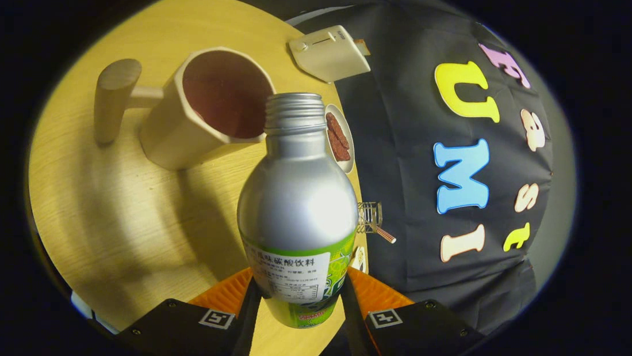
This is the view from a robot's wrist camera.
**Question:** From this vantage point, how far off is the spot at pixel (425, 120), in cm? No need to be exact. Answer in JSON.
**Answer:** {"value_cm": 65}

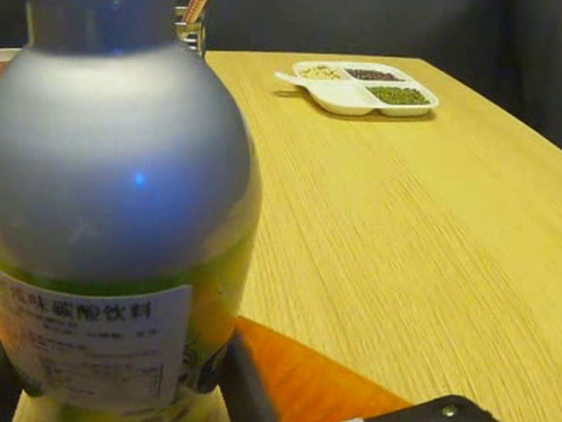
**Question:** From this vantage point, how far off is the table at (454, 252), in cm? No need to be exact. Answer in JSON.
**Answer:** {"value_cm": 29}

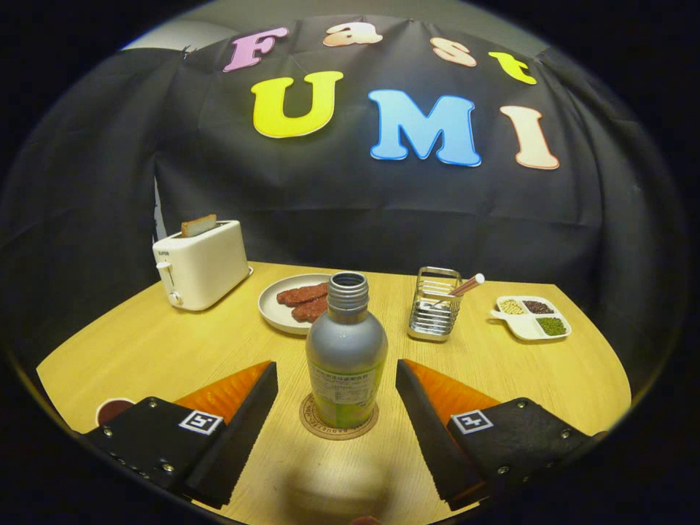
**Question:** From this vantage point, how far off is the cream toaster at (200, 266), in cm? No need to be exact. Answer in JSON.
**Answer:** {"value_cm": 42}

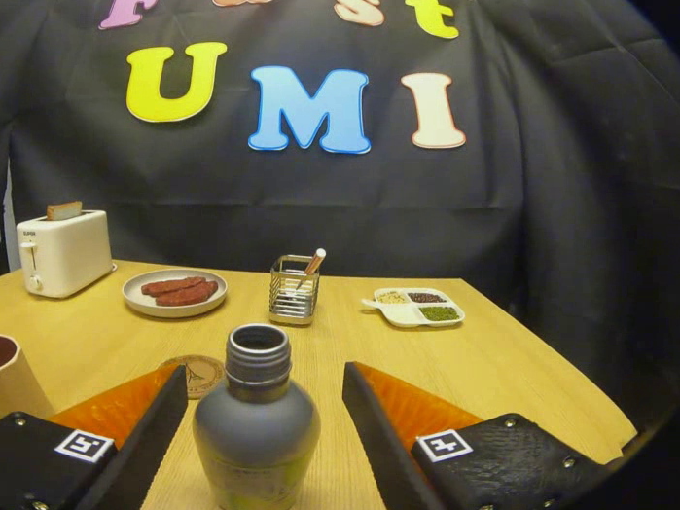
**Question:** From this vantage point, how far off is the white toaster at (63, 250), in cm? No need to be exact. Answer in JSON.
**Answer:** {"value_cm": 43}

